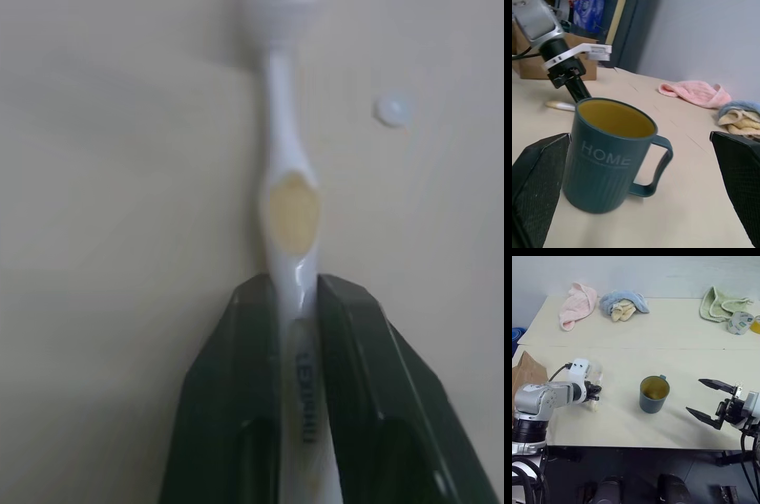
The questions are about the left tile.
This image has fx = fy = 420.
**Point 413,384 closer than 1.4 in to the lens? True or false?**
false

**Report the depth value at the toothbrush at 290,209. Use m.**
0.094 m

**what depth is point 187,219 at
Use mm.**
95 mm

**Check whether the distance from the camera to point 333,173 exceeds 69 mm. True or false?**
true

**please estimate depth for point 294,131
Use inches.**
4.0 in

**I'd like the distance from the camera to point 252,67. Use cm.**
10.3 cm

